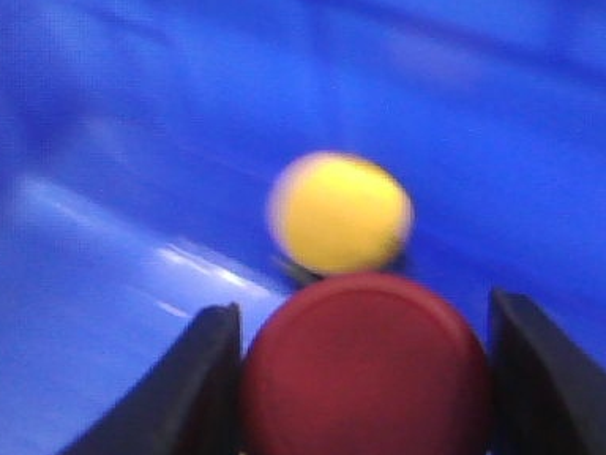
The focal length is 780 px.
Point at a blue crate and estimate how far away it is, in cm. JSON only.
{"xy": [119, 10], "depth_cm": 27.2}
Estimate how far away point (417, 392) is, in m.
0.100
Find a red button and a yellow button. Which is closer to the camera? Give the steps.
Red button: at (366, 392), depth ≈ 10.0 cm
Yellow button: at (340, 210), depth ≈ 22.8 cm
Compare the depths: 10.0 < 22.8
Answer: red button
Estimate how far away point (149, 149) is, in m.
0.338
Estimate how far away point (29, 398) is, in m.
0.281
